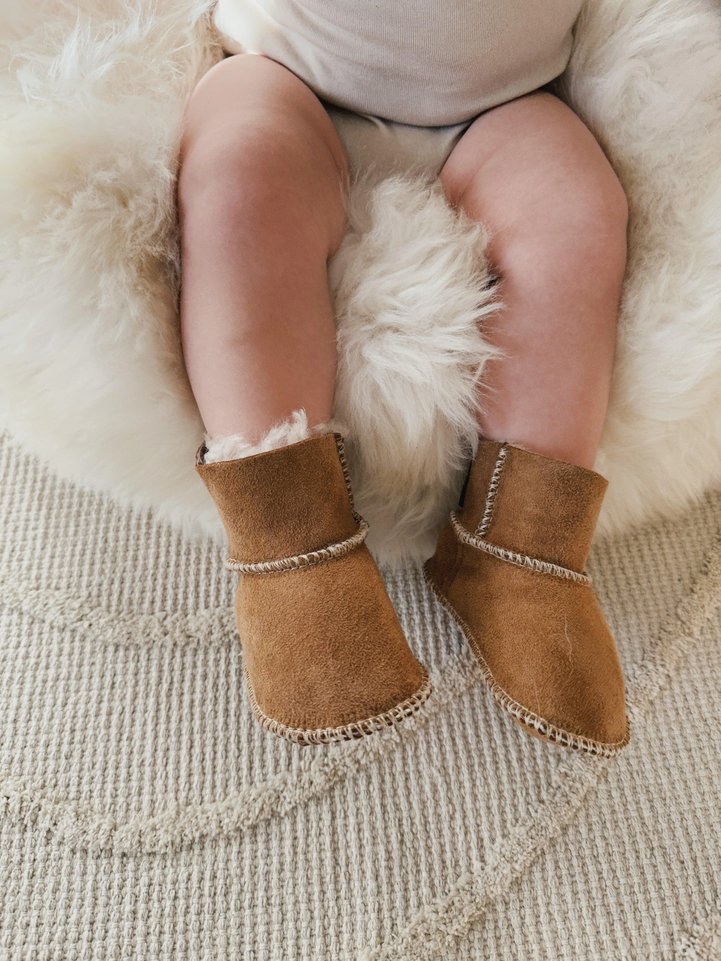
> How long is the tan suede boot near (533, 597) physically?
Approx. 14.0 cm
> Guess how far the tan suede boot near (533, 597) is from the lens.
Approx. 40.5 cm
